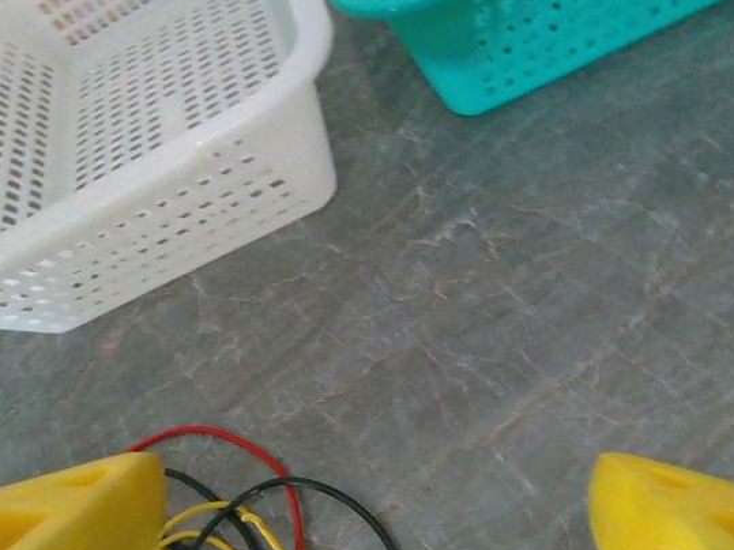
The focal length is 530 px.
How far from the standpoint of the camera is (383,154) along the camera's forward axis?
298mm

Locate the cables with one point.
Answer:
(255, 522)

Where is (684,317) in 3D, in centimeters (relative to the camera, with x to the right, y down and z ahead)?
(12.4, 1.7, 20.5)

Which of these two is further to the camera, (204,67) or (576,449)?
(204,67)

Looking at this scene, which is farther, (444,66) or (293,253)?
(293,253)

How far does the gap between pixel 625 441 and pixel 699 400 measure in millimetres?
30

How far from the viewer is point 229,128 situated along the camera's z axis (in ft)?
0.61

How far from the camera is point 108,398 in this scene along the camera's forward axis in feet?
0.95

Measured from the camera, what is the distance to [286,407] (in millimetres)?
249

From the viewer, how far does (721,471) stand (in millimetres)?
179

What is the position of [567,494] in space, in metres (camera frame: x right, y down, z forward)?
(0.073, 0.081, 0.192)

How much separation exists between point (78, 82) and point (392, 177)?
31.8cm

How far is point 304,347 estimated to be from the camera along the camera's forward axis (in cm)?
26.0

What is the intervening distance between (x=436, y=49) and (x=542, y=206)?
0.09 metres

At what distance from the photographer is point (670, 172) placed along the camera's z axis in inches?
9.20

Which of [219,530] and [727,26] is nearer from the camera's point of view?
[219,530]

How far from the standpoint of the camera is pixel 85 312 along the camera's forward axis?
0.30 meters

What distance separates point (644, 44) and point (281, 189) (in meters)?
0.20

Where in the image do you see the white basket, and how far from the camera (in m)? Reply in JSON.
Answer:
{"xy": [139, 229], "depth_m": 0.237}
